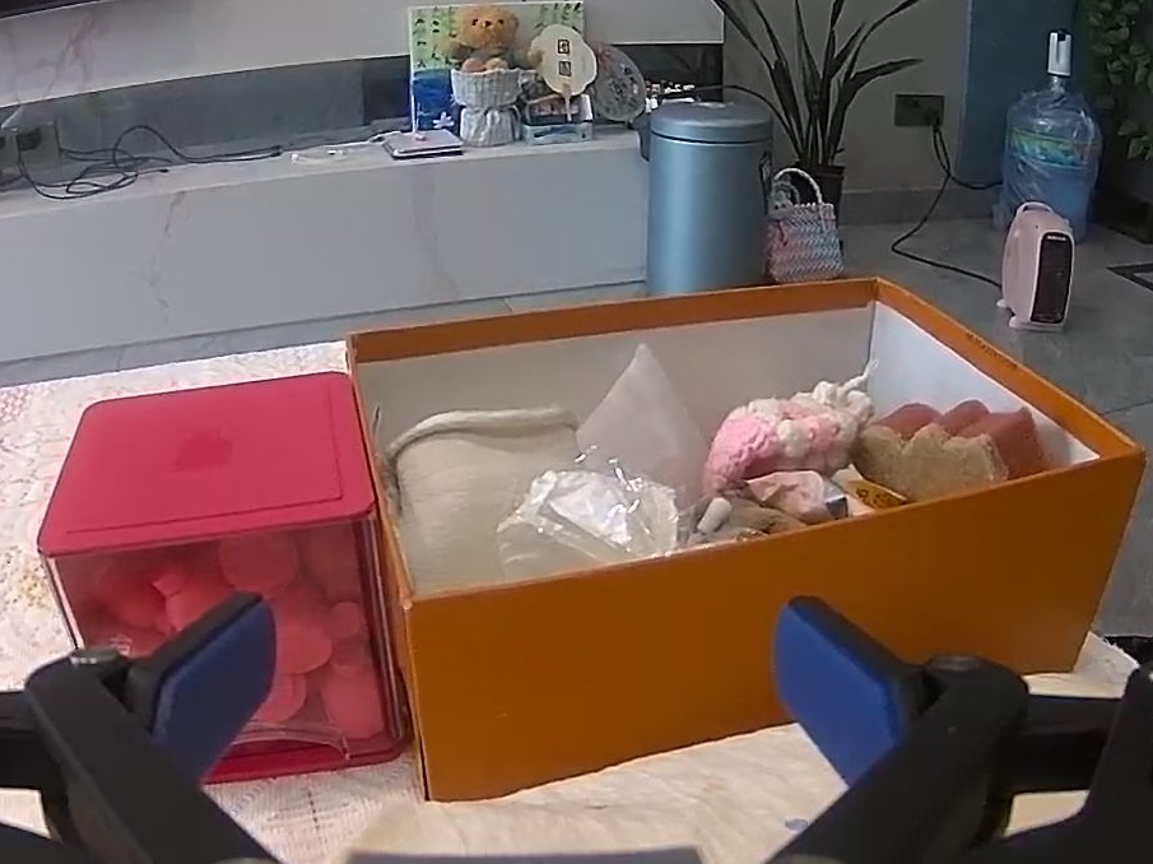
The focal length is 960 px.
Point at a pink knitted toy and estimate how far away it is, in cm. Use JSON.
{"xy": [780, 433], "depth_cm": 43.5}
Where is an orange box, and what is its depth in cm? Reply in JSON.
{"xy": [531, 681], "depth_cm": 28.1}
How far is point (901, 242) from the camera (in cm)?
228.3
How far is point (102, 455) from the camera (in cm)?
33.6
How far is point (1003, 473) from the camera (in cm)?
35.6
